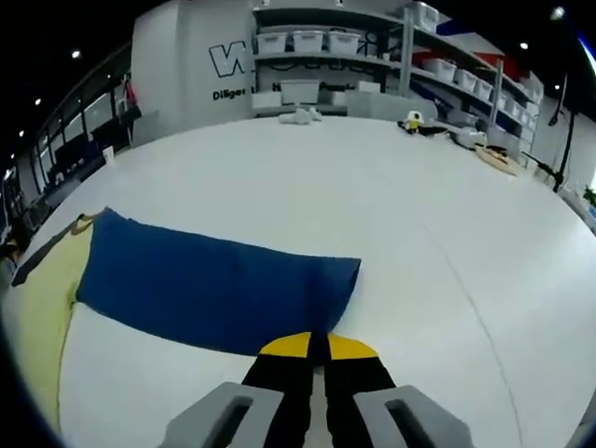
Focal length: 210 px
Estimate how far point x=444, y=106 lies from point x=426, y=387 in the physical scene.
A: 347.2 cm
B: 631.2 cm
A: 347.2 cm
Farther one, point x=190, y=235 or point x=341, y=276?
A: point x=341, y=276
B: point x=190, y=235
B: point x=190, y=235
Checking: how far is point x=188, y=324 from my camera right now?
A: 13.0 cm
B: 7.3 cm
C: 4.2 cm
A: 13.0 cm
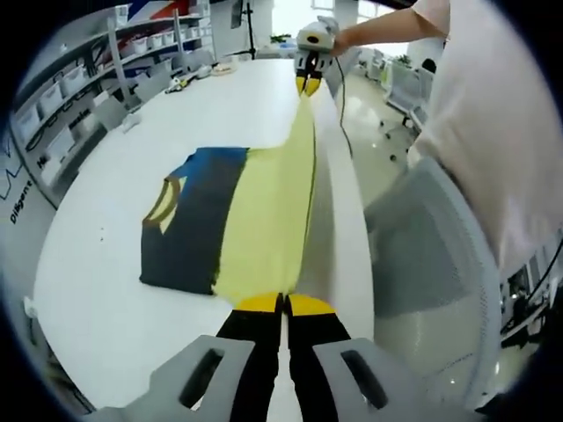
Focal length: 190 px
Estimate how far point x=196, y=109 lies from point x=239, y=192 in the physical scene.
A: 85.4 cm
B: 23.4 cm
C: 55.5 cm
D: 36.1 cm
C: 55.5 cm
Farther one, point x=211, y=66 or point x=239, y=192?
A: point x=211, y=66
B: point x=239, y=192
A: point x=211, y=66
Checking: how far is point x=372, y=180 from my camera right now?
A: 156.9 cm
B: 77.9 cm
A: 156.9 cm
